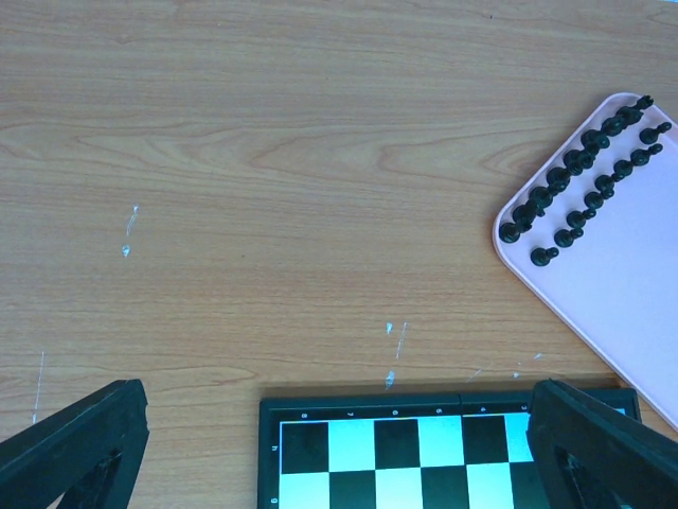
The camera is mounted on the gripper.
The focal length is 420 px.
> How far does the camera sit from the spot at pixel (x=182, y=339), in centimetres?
about 29.6 centimetres
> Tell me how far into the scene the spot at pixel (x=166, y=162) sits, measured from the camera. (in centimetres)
about 32.6 centimetres
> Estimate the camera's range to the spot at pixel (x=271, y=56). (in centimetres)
about 35.9 centimetres
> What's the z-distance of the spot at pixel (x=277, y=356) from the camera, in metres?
about 0.301 metres
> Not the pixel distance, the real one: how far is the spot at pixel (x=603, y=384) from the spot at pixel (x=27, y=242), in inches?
about 17.8 inches
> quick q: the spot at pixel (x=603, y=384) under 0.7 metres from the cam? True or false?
true
